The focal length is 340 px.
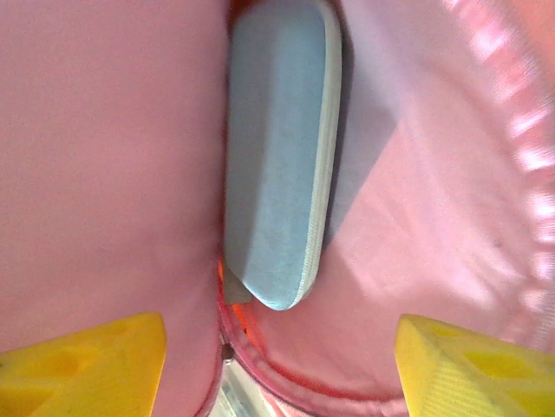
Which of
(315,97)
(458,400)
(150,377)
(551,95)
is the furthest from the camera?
(315,97)

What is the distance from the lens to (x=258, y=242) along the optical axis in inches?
8.24

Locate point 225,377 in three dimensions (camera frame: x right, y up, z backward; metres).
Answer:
(-0.061, -0.202, -0.405)

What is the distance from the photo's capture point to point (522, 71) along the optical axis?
112mm

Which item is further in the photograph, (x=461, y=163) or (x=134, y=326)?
(x=461, y=163)

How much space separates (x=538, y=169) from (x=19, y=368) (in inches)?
5.98

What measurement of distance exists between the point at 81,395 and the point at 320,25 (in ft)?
0.511

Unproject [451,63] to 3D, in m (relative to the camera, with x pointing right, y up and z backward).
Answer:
(0.067, 0.055, -0.129)

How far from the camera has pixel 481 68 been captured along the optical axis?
121 mm

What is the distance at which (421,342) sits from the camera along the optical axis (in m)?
0.078

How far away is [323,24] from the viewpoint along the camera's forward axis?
0.491 feet

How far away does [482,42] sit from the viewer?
119 mm

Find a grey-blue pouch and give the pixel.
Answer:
(276,166)

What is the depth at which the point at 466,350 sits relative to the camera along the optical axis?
0.071 meters

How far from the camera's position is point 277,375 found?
9.48 inches

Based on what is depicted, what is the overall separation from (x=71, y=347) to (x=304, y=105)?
0.436 ft

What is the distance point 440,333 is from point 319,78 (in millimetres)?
118
